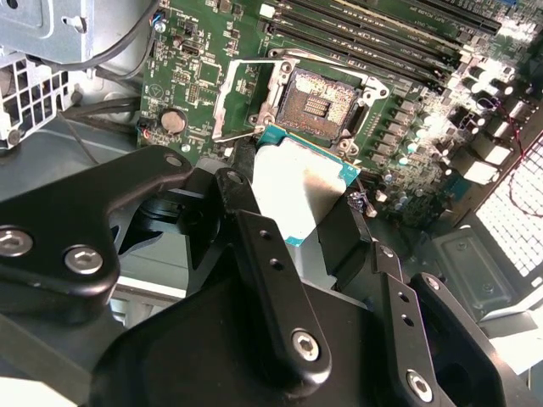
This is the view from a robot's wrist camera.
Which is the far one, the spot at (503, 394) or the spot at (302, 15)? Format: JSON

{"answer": "spot at (302, 15)"}

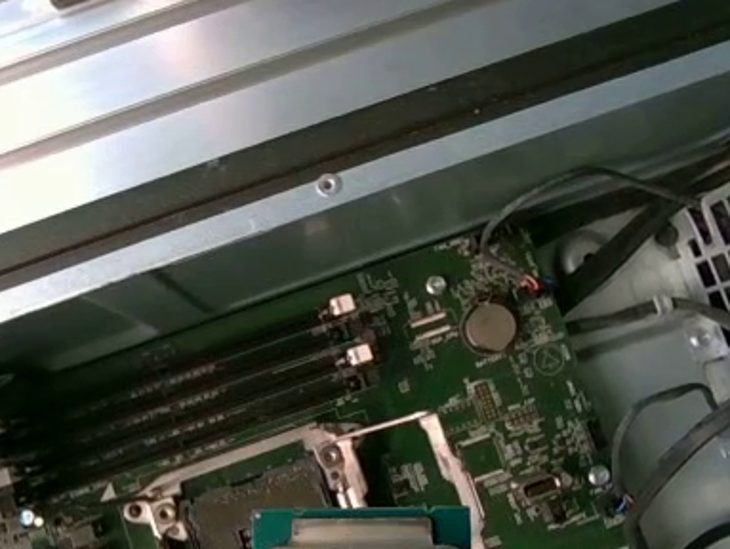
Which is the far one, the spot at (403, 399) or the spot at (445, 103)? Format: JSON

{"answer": "spot at (403, 399)"}

